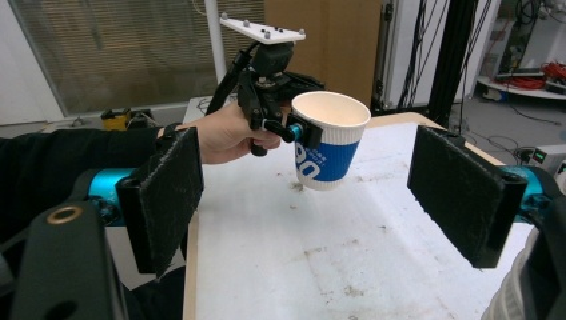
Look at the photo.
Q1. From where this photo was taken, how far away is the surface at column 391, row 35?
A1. 203.3 cm

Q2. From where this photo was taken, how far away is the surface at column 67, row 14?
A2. 200.3 cm

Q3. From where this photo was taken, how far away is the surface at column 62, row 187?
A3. 33.1 cm

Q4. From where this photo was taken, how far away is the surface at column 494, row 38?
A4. 277.7 cm

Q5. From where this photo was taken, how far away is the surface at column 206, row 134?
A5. 35.5 cm

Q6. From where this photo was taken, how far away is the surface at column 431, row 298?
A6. 31.7 cm

